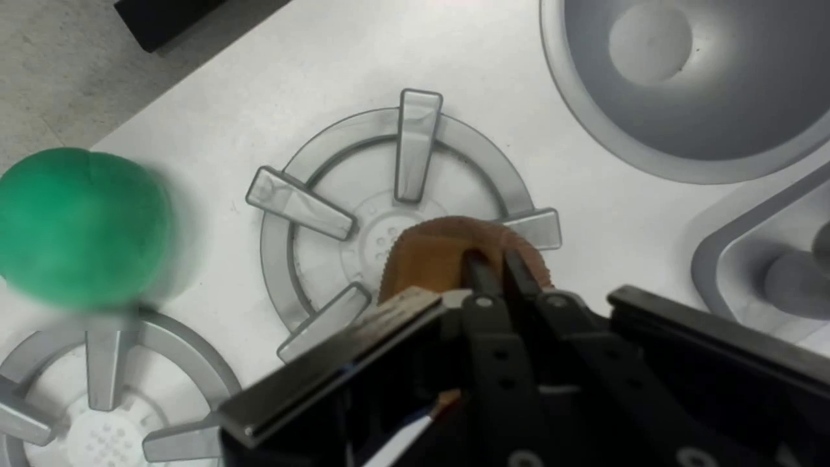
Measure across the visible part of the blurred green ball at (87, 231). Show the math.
Physical size ≈ 6.7 cm
Opposite edges: (87, 150), (87, 312)
Apparent size = 312 − 150 = 162 px
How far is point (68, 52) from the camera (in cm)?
69.0
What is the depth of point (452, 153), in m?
0.224
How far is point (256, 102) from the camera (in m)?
0.228
